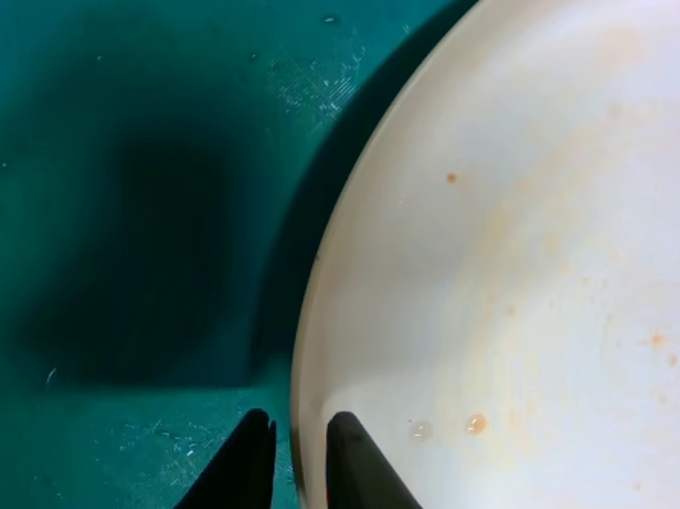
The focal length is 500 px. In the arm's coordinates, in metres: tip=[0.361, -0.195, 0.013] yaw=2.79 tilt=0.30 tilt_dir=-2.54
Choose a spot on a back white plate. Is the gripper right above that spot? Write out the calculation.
Back white plate: pixel (574, 259)
Going straight down, the gripper lands at: (285, 399)
Offset right in the image ≈ 0.068 m
Offset up in the image ≈ 0.029 m
Image right, in the arm's axes = (cos(yaw), sin(yaw)) = (cos(2.79), sin(2.79)) = (-0.939, 0.344)
Image up, in the arm's axes = (-sin(yaw), cos(yaw)) = (-0.344, -0.939)
Move = offset right × image right + offset up × image up = 0.068 × (-0.939, 0.344) + 0.029 × (-0.344, -0.939) = (-0.074, -0.004) m
New position = tip + move = (0.361, -0.195) + (-0.074, -0.004) = (0.287, -0.199) m
Distance to move = √((-0.074)² + (-0.004)²) = 0.074 m
Lined up (within 0.02 m)? 0.074 ≥ 0.02, so no
